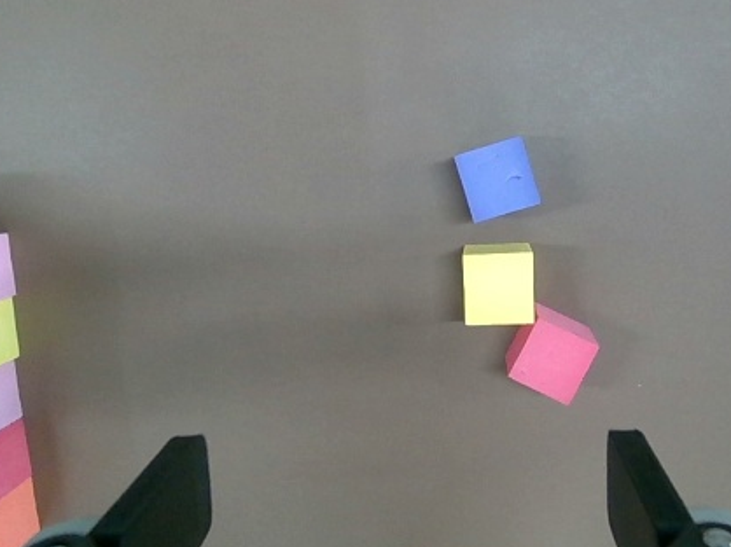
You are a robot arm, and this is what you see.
(1) If the arm reached for the image centre instead of the pink block at pixel column 551, row 352, which way would it need to shift to reach the pink block at pixel column 551, row 352, left or right?
Solution: Right.
(2) Were the yellow block at pixel column 497, row 270 exchanged with an item placed at the very middle of the picture, in which direction, right or left, would the item be carried?
Solution: Right.
